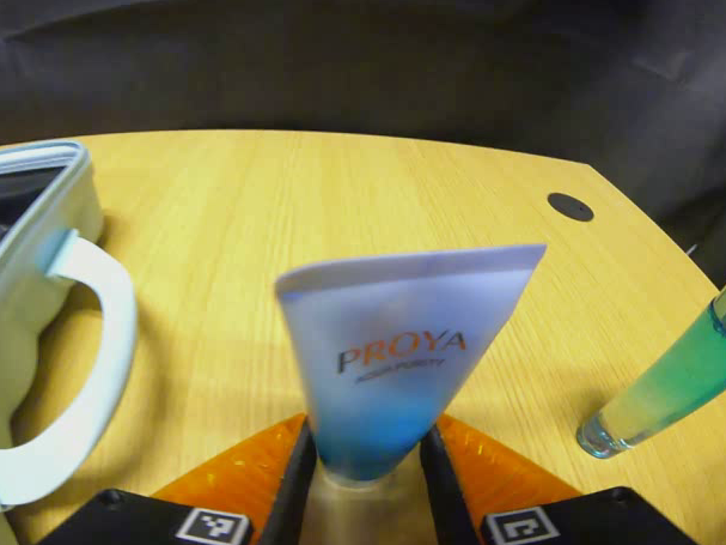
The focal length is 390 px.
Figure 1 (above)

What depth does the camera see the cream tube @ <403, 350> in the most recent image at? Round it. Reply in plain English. The cream tube @ <403, 350> in the most recent image appears at a camera distance of 0.07m.
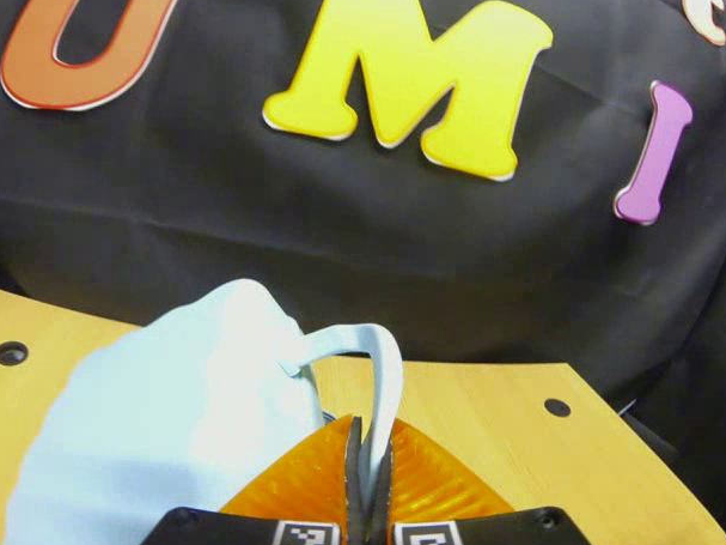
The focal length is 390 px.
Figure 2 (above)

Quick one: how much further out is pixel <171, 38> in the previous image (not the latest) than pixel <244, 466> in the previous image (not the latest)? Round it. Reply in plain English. Pixel <171, 38> in the previous image (not the latest) sits deeper in the scene than pixel <244, 466> in the previous image (not the latest), by 0.19m.
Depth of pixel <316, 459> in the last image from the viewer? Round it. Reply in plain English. Relative to the camera, pixel <316, 459> in the last image sits at a depth of 0.11m.
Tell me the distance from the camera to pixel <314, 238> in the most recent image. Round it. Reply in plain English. By my estimate, pixel <314, 238> in the most recent image is 0.47m from the camera.
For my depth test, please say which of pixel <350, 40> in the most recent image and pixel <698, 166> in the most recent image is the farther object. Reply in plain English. Of pixel <350, 40> in the most recent image and pixel <698, 166> in the most recent image, the one sitting further away is pixel <698, 166> in the most recent image.
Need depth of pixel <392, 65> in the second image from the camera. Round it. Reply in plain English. In camera coordinates, pixel <392, 65> in the second image has a depth of 0.39m.
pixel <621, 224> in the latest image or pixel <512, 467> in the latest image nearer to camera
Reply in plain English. Weighing pixel <621, 224> in the latest image against pixel <512, 467> in the latest image for camera distance, the nearer is pixel <512, 467> in the latest image.
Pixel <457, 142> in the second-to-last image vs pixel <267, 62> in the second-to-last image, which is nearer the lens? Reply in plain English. Checking pixel <457, 142> in the second-to-last image against pixel <267, 62> in the second-to-last image, the one with less depth is pixel <267, 62> in the second-to-last image.
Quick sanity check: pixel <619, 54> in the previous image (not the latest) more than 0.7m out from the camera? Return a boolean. false
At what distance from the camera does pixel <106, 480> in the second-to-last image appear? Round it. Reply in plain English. Measured from the camera, pixel <106, 480> in the second-to-last image is 0.11m away.
